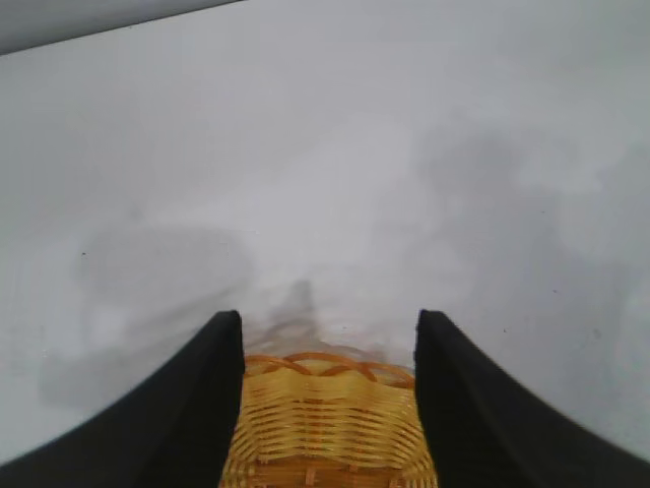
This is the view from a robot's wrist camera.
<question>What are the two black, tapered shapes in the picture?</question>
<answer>They are the fingers of the gripper.</answer>
<question>Range to the counter located at (x=325, y=151)?</question>
<answer>11.2 inches</answer>
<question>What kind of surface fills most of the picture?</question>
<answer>A plain, pale white-grey flat surface</answer>
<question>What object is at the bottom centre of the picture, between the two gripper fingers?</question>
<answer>It is a woven wicker-style basket.</answer>
